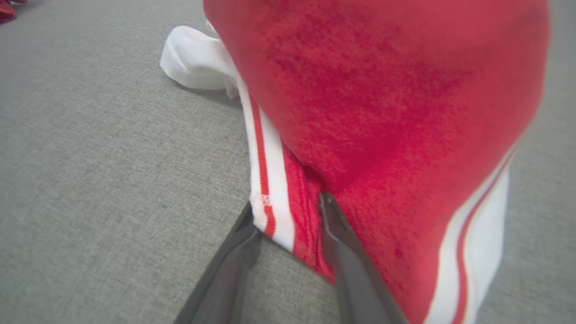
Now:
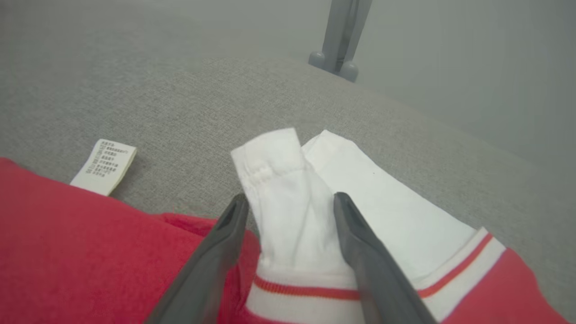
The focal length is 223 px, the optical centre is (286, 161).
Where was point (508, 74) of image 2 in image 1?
out of view
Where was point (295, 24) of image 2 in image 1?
out of view
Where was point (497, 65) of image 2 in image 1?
out of view
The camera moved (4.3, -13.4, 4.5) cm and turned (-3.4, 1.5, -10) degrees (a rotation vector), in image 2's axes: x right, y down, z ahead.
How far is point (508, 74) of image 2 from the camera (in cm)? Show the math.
Match in image 1: out of view, so can't triangulate
Estimated depth ≈ 33.7 cm
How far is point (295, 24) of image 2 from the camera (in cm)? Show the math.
Match in image 1: out of view, so can't triangulate
Estimated depth ≈ 46.6 cm
